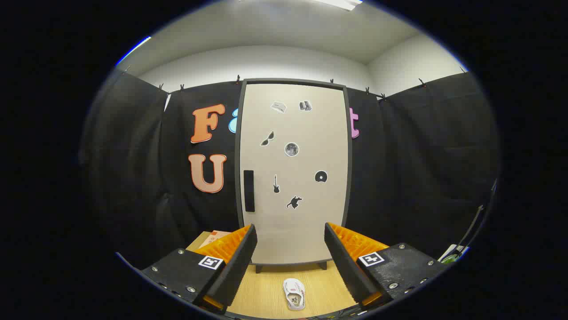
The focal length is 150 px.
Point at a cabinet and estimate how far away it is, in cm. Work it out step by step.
Position in the image: (294, 178)
Endpoints: (235, 173), (351, 173)
Apparent span = 351 - 235 = 116 px
Actual span ≈ 37.2 cm
Depth = focal length × actual span / apparent span = 150 × 37.2 / 116 = 48.1 cm
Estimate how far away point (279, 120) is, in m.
0.426
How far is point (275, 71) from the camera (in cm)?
96.4
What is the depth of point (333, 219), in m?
0.462
